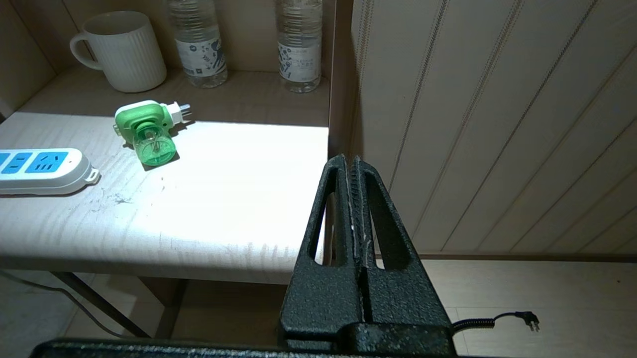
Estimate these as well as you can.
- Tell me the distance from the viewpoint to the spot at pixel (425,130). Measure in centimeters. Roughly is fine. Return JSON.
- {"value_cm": 67}
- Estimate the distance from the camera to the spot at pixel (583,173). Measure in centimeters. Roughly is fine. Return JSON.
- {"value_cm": 73}
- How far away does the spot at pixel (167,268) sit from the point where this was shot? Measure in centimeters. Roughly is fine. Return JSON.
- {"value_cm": 36}
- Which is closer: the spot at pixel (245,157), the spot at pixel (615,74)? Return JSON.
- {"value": "spot at pixel (245,157)"}
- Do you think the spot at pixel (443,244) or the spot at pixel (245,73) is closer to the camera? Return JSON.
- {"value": "spot at pixel (245,73)"}
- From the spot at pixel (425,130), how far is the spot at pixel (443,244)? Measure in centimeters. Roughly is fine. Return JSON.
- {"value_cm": 50}
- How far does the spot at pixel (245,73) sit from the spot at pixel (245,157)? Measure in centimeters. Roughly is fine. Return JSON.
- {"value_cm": 20}
